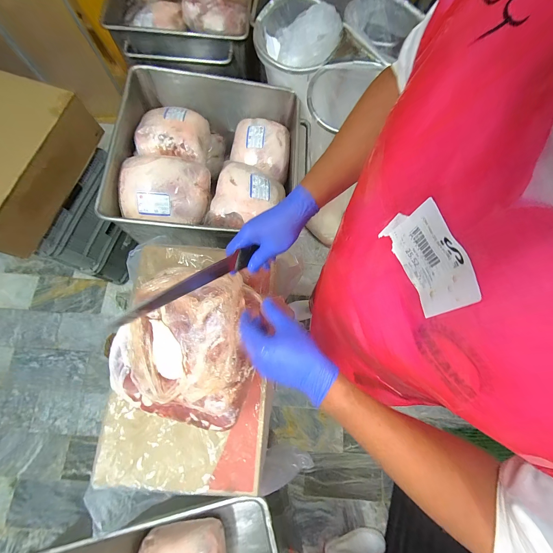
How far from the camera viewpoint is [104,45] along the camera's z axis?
1.579 meters

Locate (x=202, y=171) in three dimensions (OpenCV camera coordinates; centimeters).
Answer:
(-26.7, -37.7, 88.8)

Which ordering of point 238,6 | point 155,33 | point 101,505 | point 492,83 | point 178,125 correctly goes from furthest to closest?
1. point 238,6
2. point 155,33
3. point 178,125
4. point 101,505
5. point 492,83

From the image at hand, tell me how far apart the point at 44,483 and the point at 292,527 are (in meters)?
1.162

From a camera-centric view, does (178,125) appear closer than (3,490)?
Yes

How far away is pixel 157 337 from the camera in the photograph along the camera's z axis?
0.512 m

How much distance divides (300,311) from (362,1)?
1.285 m

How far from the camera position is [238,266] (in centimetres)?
41.6

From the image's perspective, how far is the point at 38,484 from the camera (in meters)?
1.119

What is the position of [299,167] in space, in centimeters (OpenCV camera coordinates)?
(10.0, -48.2, 109.3)

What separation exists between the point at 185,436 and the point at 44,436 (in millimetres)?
1126

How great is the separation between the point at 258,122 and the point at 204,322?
964mm

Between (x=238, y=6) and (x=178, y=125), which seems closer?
(x=178, y=125)

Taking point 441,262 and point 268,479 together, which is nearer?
point 441,262

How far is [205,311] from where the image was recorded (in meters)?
0.486

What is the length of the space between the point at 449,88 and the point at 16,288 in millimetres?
1968

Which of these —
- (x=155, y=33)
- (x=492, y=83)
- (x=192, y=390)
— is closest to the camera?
(x=492, y=83)

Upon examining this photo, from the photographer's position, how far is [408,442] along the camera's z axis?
26.9cm

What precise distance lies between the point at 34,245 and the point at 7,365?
834 millimetres

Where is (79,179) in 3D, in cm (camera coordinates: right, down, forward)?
(-74.8, -36.6, 93.9)

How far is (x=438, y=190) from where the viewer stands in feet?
0.569

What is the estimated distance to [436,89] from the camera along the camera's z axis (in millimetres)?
178

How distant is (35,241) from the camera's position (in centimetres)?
85.8
